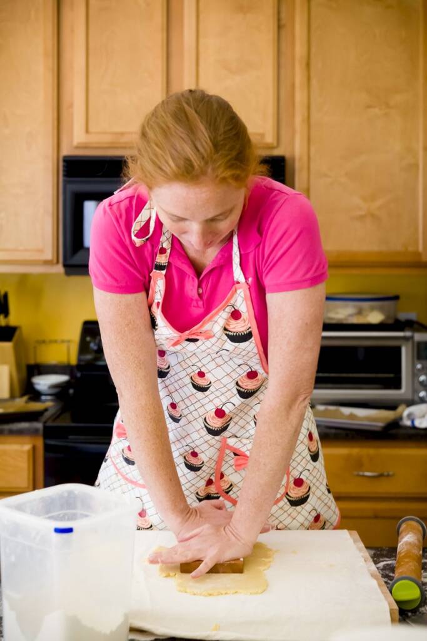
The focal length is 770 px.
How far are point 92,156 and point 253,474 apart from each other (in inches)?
66.0

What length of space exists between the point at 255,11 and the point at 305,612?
2.13 m

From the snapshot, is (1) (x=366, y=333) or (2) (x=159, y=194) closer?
(2) (x=159, y=194)

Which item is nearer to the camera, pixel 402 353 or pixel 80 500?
pixel 80 500

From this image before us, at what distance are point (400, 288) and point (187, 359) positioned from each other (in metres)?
1.80

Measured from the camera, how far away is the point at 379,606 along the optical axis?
3.43 ft

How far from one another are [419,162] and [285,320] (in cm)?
162

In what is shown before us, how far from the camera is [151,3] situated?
8.63 ft

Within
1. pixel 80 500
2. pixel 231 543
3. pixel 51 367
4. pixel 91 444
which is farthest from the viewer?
pixel 51 367

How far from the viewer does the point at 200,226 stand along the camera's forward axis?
1.13 metres

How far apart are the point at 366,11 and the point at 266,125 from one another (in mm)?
505

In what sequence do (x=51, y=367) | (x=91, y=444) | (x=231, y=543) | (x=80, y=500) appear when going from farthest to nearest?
(x=51, y=367) → (x=91, y=444) → (x=231, y=543) → (x=80, y=500)

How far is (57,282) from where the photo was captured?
3107 mm

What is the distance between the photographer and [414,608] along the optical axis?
1065 millimetres

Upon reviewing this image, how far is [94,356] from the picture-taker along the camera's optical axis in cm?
283

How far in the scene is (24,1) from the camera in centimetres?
266

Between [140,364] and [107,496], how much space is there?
0.35 metres

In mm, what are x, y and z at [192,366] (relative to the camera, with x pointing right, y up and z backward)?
(-39, -87, -1457)

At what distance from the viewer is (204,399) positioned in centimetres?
147

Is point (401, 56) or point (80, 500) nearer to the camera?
point (80, 500)

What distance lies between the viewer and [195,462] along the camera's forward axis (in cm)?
147

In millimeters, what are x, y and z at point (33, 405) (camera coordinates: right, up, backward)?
(-608, -288, -2609)

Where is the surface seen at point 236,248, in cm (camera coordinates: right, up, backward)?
(4, 12, -132)
